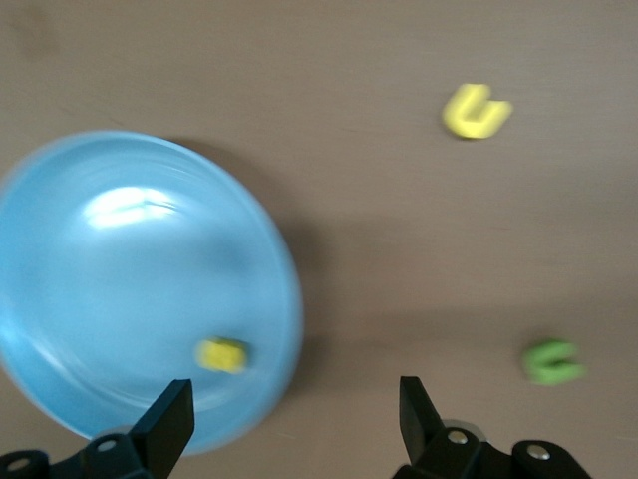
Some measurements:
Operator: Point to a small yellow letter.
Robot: (220, 354)
